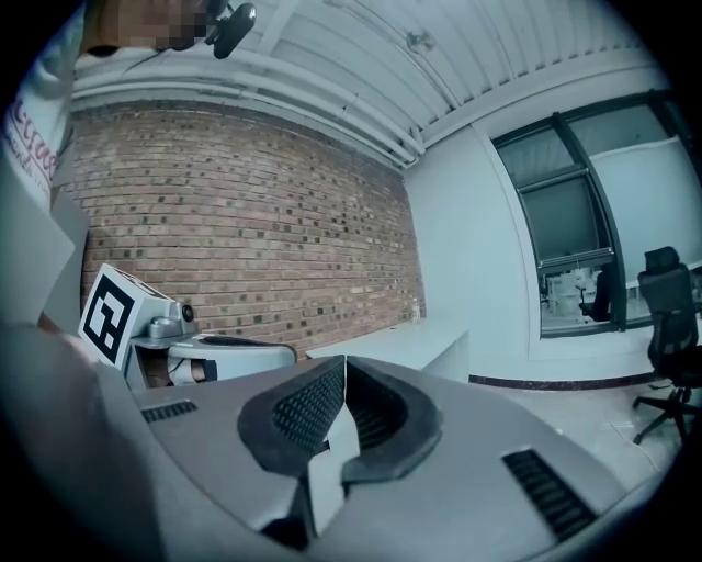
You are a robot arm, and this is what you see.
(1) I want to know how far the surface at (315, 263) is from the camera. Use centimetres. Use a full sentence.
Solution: Relative to the camera, the surface at (315, 263) sits at a depth of 106.3 centimetres.
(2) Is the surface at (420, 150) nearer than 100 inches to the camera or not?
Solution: Yep
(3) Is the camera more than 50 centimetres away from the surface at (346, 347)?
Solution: Yep
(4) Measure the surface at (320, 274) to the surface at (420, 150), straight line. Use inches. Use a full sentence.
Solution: The vector from the surface at (320, 274) to the surface at (420, 150) has a length of 68.2 inches.
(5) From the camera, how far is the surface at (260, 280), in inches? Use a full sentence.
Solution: The estimated depth of the surface at (260, 280) from the camera is 33.4 inches.
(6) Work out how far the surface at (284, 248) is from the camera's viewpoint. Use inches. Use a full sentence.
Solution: The distance between the lens and the surface at (284, 248) is 37.6 inches.
